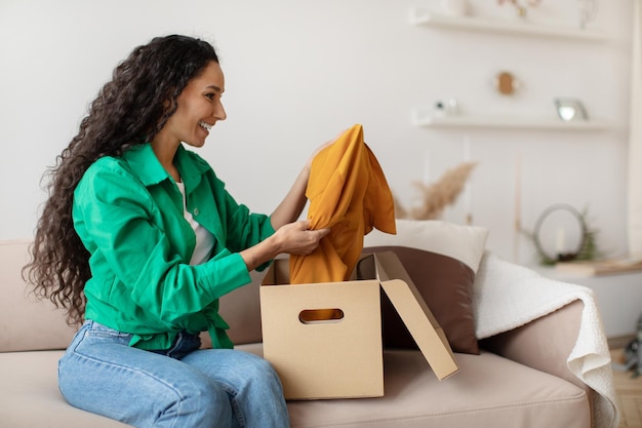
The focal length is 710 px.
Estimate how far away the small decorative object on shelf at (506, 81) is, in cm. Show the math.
Opposite edges: (506, 70), (506, 95)
True size ≈ 12.7 cm
Size in the image = 95 - 70 = 25 px
Depth = focal length * true size / size in the image = 710 * 12.7 / 25 = 360.7 cm
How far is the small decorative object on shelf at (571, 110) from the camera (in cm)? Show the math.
Opposite edges: (556, 109), (586, 109)
True size ≈ 16.0 cm
Size in the image = 586 - 556 = 30 px
Depth = focal length * true size / size in the image = 710 * 16.0 / 30 = 378.7 cm
